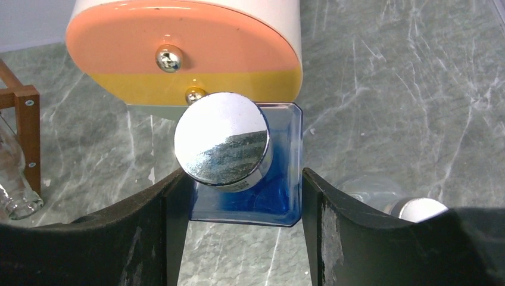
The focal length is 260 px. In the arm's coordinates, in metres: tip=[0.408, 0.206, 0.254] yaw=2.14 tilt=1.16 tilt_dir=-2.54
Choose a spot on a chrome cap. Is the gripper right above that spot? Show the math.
Chrome cap: at (221, 138)
Where the gripper would land: (247, 174)
Gap right in the image ≈ -0.003 m
Gap up in the image ≈ 0.005 m
Image right, in the arm's axes = (cos(yaw), sin(yaw)) = (cos(2.14), sin(2.14)) = (-0.539, 0.842)
Image up, in the arm's axes = (-sin(yaw), cos(yaw)) = (-0.842, -0.539)
Move = gap right × image right + gap up × image up = -0.003 × (-0.539, 0.842) + 0.005 × (-0.842, -0.539) = (-0.003, -0.005) m
Target = tip + move = (0.408, 0.206) + (-0.003, -0.005) = (0.405, 0.201) m
Length of the move = √((-0.003)² + (-0.005)²) = 0.006 m
Lined up (within 0.02 m)? 0.006 < 0.02, so yes
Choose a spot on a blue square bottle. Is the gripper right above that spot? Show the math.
Blue square bottle: at (280, 185)
Where the gripper would land: (247, 174)
Gap right in the image ≈ 0.019 m
Gap up in the image ≈ -0.009 m
Image right, in the arm's axes = (cos(yaw), sin(yaw)) = (cos(2.14), sin(2.14)) = (-0.539, 0.842)
Image up, in the arm's axes = (-sin(yaw), cos(yaw)) = (-0.842, -0.539)
Move = gap right × image right + gap up × image up = 0.019 × (-0.539, 0.842) + (-0.009) × (-0.842, -0.539) = (-0.003, 0.021) m
Target = tip + move = (0.408, 0.206) + (-0.003, 0.021) = (0.405, 0.227) m
Length of the move = √((-0.003)² + 0.021²) = 0.021 m
Lined up (within 0.02 m)? 0.021 ≥ 0.02, so no
